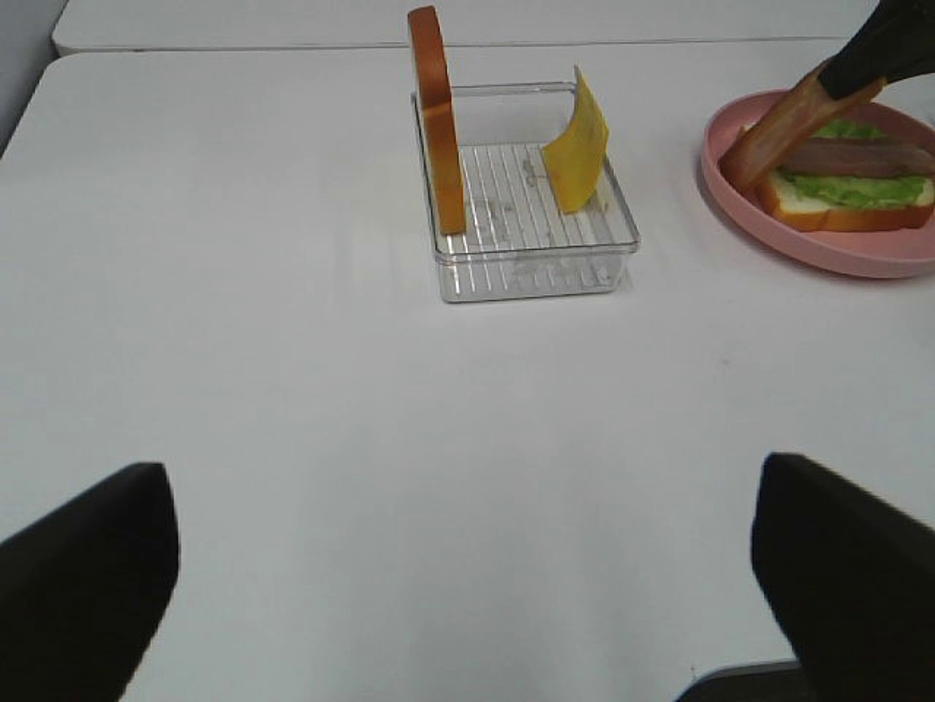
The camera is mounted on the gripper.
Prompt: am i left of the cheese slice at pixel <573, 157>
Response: Yes

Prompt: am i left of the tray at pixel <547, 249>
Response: Yes

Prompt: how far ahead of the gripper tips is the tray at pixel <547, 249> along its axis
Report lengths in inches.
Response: Close to 13.0in.

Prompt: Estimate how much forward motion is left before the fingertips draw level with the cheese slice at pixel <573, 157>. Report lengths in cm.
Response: Something like 43.7cm.

